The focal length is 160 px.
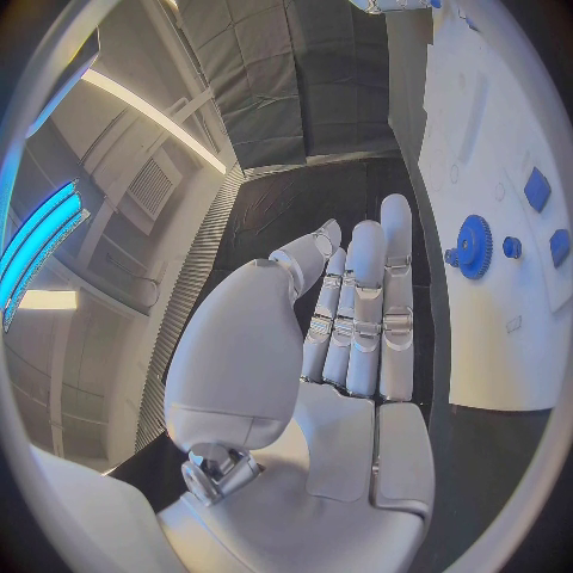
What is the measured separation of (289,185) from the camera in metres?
1.085

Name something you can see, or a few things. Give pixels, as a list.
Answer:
- gear (474, 247)

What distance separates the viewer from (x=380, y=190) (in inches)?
31.51

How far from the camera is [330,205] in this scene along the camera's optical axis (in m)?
0.884

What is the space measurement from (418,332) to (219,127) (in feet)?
9.333

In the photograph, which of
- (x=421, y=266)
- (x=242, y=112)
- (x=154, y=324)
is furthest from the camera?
(x=154, y=324)

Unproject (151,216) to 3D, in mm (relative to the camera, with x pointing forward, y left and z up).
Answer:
(1321, 1489, 614)

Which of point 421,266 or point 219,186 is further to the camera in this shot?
point 219,186

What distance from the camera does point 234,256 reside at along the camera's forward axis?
1.018 meters

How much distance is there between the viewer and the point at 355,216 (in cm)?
79.9

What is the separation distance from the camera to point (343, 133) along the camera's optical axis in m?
0.881

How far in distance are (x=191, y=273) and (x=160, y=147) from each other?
1.367m

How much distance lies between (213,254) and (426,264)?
4.292 feet

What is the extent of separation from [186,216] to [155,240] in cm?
41.3

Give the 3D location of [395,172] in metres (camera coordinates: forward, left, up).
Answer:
(0.806, -0.679, 0.586)

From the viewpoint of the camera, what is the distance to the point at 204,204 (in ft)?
4.879

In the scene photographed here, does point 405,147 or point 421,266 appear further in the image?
point 421,266

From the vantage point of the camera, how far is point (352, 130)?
33.46 inches
